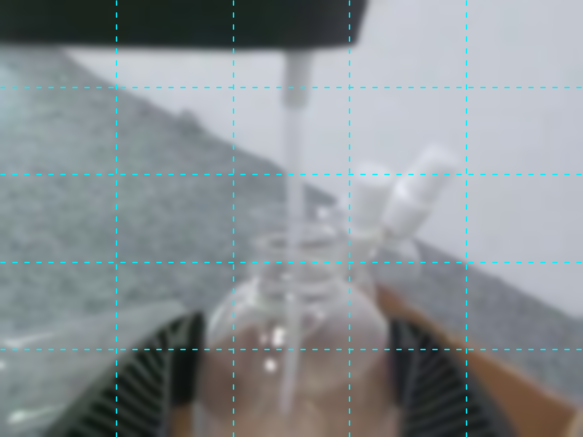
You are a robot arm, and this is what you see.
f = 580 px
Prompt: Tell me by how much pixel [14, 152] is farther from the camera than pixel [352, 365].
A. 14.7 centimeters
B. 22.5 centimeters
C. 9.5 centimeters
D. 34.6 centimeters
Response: D

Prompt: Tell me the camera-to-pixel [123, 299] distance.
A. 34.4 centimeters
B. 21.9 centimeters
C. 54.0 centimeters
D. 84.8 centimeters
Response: A

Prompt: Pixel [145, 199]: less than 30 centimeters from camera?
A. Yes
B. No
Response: B

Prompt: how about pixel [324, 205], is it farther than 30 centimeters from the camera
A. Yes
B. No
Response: A

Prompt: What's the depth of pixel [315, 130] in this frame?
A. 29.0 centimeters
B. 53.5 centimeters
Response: B

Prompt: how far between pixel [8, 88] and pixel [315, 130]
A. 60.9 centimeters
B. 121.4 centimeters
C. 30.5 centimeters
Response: C

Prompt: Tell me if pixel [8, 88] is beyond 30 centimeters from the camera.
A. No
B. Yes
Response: B

